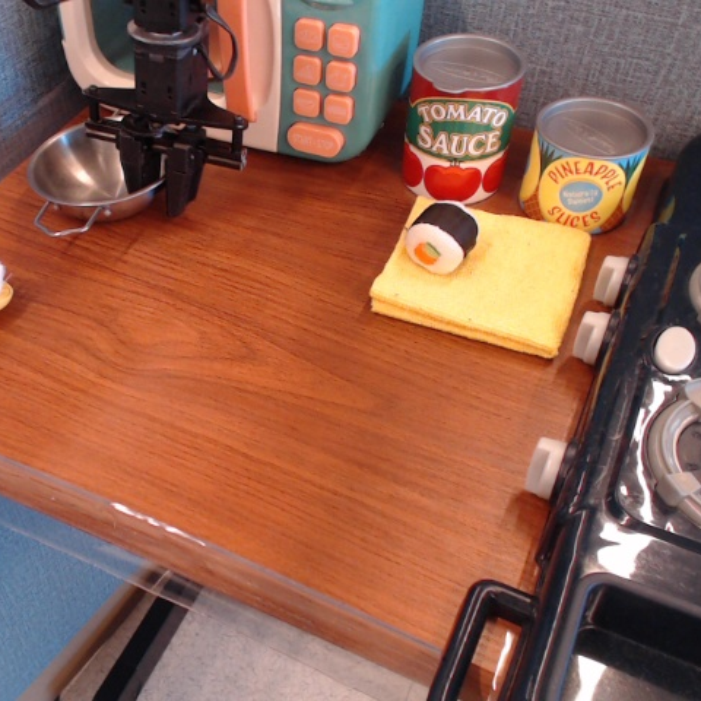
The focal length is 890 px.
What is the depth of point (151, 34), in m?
0.480
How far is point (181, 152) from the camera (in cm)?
51.7
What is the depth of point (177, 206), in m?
0.542
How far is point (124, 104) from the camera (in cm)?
51.5
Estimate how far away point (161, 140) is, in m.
0.528
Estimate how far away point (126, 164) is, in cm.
53.4
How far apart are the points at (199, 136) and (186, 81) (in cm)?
3.2
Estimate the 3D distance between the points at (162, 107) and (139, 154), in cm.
3.4
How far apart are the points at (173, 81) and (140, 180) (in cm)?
6.9
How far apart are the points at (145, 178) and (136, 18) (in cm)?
9.9
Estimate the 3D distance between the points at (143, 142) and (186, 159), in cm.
2.9
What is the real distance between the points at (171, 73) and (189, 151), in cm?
4.5
